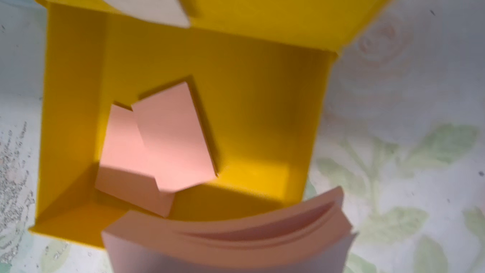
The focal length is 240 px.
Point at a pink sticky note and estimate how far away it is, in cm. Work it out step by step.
Position in the image: (166, 116)
Edges: (145, 147), (201, 130)
Size in pixels = √((201 - 145)² + (147 - 130)²) = 59 px
True size ≈ 5.4 cm
Distance = focal length · true size / size in pixels = 240 · 5.4 / 59 = 22.0 cm
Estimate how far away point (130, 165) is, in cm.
22.8
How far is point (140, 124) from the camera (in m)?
0.22
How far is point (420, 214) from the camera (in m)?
0.20
